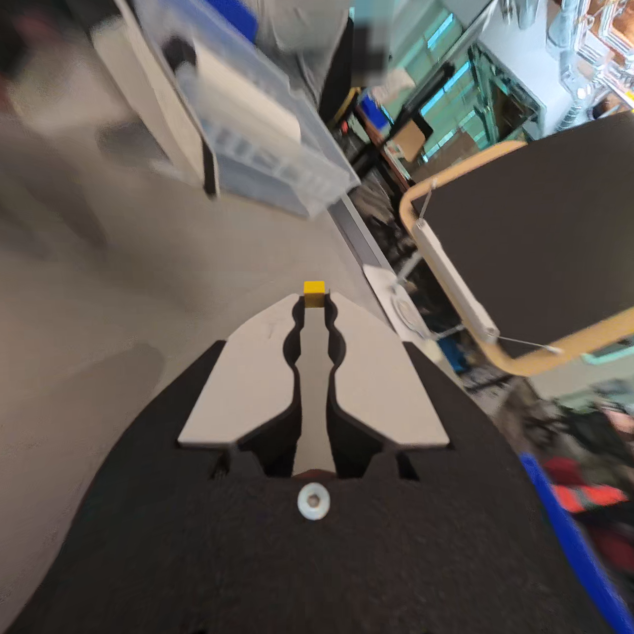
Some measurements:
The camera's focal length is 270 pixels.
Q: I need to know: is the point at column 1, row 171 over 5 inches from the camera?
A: Yes
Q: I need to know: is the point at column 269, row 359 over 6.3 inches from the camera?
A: No
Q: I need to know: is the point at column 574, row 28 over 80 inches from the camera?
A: Yes
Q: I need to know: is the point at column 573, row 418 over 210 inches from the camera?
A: No
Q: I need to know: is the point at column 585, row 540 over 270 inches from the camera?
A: No
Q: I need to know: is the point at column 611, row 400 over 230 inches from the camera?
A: No
